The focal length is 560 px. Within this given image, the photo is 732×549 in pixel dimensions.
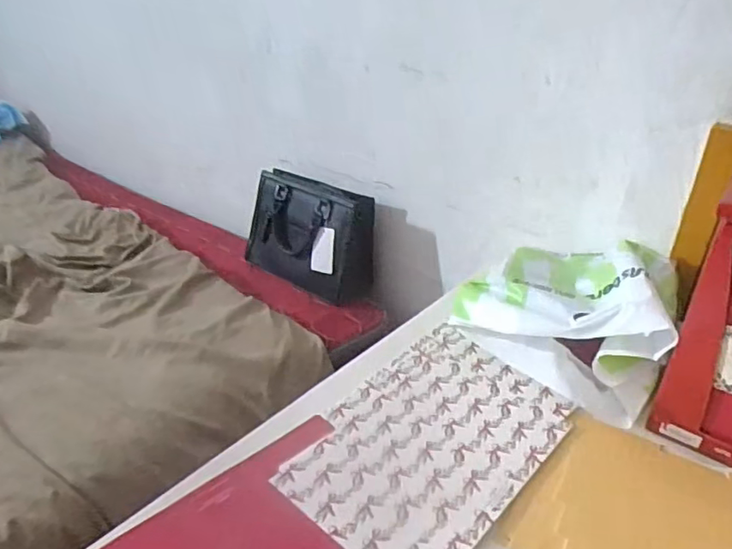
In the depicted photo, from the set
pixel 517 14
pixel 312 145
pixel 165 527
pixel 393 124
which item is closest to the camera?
pixel 165 527

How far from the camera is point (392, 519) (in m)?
0.484

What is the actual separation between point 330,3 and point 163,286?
57.8 cm

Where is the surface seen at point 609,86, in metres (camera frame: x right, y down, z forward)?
(0.325, -0.252, 0.750)

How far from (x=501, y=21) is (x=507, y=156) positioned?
19.7 cm

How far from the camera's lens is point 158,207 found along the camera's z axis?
1466 millimetres

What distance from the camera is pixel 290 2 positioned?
1.042 metres

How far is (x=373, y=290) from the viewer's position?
3.525 ft

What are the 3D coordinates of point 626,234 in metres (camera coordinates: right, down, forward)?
(0.367, -0.056, 0.790)

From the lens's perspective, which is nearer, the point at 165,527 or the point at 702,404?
the point at 165,527

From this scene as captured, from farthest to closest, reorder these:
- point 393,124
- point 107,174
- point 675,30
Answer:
point 107,174, point 393,124, point 675,30

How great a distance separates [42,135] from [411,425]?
67.00 inches

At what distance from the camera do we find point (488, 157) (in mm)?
908

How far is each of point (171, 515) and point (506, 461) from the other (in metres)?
0.306

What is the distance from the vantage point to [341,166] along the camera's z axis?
42.98 inches

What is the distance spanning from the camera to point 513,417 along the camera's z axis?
592 millimetres

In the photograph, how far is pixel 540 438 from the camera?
22.17 inches

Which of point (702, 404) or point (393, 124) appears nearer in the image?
point (702, 404)

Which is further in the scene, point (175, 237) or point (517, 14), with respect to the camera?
point (175, 237)

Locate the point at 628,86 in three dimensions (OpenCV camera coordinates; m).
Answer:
(0.344, -0.246, 0.733)

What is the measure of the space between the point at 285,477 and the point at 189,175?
3.735 feet

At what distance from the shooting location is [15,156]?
5.737 ft

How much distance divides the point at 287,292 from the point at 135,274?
27.9 cm
